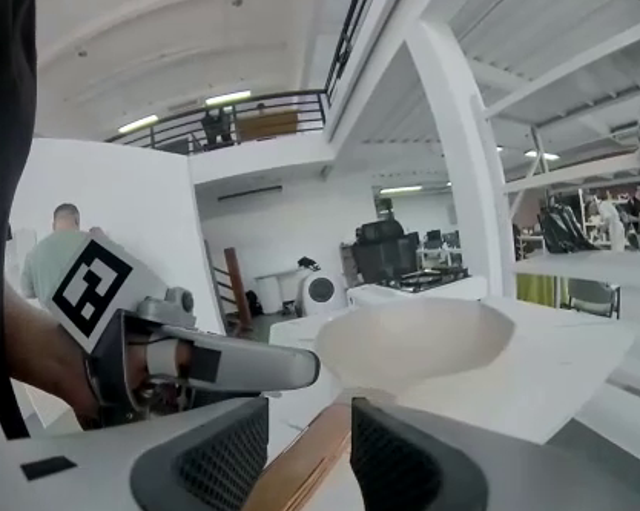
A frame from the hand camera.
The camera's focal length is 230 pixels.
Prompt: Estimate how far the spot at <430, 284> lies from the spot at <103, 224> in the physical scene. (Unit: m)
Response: Around 2.47 meters.

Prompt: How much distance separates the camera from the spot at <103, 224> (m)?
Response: Roughly 1.62 meters.

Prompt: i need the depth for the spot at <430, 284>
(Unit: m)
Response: It's about 0.58 meters away.

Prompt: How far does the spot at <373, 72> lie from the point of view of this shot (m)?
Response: The depth is 1.82 meters.

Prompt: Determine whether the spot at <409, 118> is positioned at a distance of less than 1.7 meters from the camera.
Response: Nope

